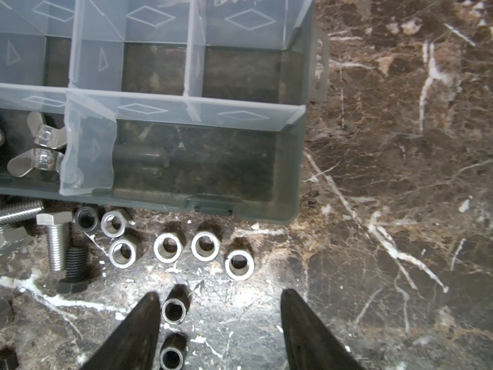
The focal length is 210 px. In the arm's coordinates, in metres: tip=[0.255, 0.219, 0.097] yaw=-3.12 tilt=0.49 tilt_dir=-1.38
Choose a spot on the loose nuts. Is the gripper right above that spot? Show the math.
Loose nuts: at (204, 245)
Spot straight below the gripper: (227, 247)
Error right in the image ≈ -0.021 m
Error up in the image ≈ 0.001 m
Image right, in the arm's axes = (cos(yaw), sin(yaw)) = (cos(-3.12), sin(-3.12)) = (-1.000, -0.022)
Image up, in the arm's axes = (-sin(yaw), cos(yaw)) = (0.022, -1.000)
Move = error right × image right + error up × image up = -0.021 × (-1.000, -0.022) + 0.001 × (0.022, -1.000) = (0.021, -0.001) m
New position = tip + move = (0.255, 0.219) + (0.021, -0.001) = (0.276, 0.218) m
Length of the move = √(0.021² + (-0.001)²) = 0.021 m
Lined up (within 0.02 m)? 0.021 ≥ 0.02, so no
